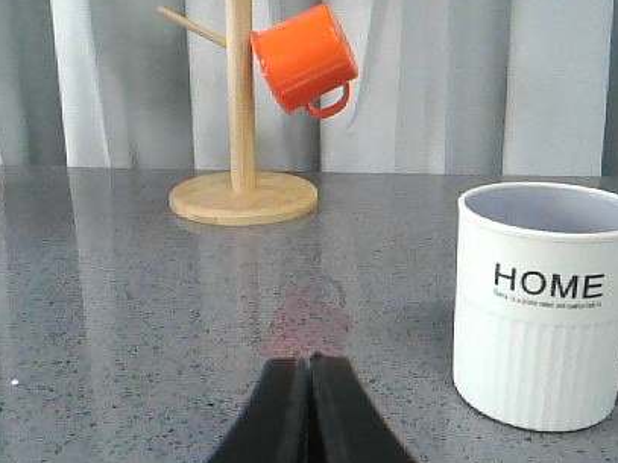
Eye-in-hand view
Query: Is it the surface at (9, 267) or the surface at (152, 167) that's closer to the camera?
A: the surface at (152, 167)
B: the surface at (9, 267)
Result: B
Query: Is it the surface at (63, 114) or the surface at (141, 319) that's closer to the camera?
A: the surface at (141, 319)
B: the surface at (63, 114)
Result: A
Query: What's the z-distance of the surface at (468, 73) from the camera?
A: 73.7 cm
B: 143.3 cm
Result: A
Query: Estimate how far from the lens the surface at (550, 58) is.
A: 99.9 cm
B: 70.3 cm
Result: B
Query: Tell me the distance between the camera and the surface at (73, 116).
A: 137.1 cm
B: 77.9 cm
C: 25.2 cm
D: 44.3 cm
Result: B
